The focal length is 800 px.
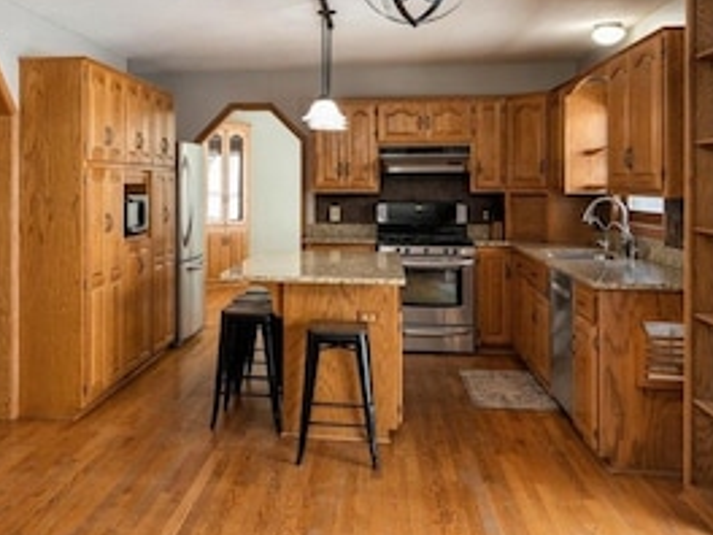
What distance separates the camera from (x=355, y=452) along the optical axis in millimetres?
4351

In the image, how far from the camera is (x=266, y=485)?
12.6ft

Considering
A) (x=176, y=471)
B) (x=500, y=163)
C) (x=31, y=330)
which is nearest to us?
(x=176, y=471)

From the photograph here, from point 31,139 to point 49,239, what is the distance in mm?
626

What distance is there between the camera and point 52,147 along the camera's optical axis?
4.60 metres

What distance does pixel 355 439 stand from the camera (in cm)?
455

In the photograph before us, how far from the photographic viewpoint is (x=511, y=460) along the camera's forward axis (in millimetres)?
4341

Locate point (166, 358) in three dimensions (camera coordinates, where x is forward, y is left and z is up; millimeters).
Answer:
(6379, 1572, -729)

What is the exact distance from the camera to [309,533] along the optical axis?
3.33m

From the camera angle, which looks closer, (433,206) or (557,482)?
(557,482)

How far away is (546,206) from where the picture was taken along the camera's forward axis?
7172mm

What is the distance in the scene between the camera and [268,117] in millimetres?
10781

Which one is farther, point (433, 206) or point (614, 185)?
point (433, 206)

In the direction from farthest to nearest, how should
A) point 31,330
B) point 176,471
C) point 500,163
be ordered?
1. point 500,163
2. point 31,330
3. point 176,471

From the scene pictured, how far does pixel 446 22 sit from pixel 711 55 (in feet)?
6.92

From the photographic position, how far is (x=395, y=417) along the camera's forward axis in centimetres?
464

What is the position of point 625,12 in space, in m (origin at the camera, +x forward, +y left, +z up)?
(5.27, -1.67, 1.64)

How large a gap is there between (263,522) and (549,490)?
139 cm

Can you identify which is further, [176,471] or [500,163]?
[500,163]

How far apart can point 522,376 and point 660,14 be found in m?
2.66

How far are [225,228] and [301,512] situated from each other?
23.3ft

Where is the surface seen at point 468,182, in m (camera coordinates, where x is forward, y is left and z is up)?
(7.27, -0.95, 0.78)

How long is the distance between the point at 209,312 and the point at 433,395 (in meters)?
4.40
